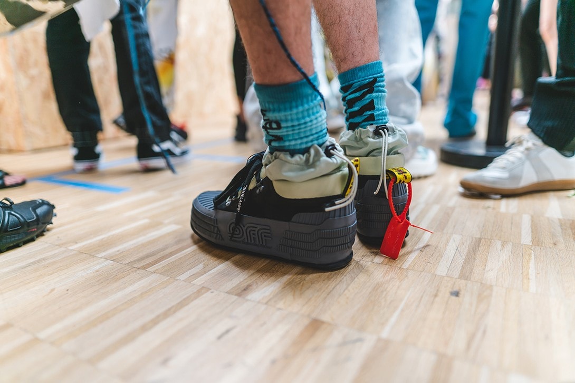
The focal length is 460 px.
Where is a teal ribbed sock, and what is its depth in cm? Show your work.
Position in the image: (292, 116)
Edge pixels: (278, 85), (307, 151)
Size in pixels = √((307 - 278)² + (151 - 85)²) = 72 px
Actual size ≈ 10.8 cm
Depth = focal length · actual size / size in pixels = 460 · 10.8 / 72 = 69.0 cm
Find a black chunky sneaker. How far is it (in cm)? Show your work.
Position in the image: (282, 216)
Edge pixels: (191, 212), (355, 217)
Size in pixels = √((355 - 191)² + (217 - 212)²) = 164 px
Actual size ≈ 26.9 cm
Depth = focal length · actual size / size in pixels = 460 · 26.9 / 164 = 75.5 cm
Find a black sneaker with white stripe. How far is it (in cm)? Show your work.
Position in the image: (156, 156)
Edge pixels: (138, 157), (189, 151)
Size in pixels = √((189 - 138)² + (157 - 151)²) = 51 px
Actual size ≈ 17.8 cm
Depth = focal length · actual size / size in pixels = 460 · 17.8 / 51 = 160.5 cm
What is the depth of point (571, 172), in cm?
113.3
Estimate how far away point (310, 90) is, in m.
0.688
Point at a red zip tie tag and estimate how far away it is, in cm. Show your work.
Position in the image: (400, 219)
Edge pixels: (393, 259), (401, 168)
Size in pixels = √((401 - 393)² + (259 - 168)²) = 91 px
Actual size ≈ 15.7 cm
Depth = focal length · actual size / size in pixels = 460 · 15.7 / 91 = 79.4 cm
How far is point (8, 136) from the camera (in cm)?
222.6
